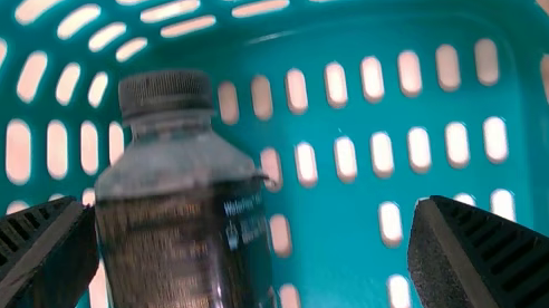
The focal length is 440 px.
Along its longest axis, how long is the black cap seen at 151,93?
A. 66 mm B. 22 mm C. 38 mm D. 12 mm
C
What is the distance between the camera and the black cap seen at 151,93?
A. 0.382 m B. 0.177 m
B
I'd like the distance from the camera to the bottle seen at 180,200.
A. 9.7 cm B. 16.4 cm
B
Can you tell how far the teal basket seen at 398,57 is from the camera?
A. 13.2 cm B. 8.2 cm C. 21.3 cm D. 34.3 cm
C
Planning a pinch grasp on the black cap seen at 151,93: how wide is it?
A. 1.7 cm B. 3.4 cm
A
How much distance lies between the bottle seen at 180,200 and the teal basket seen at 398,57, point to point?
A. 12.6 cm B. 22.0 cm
A
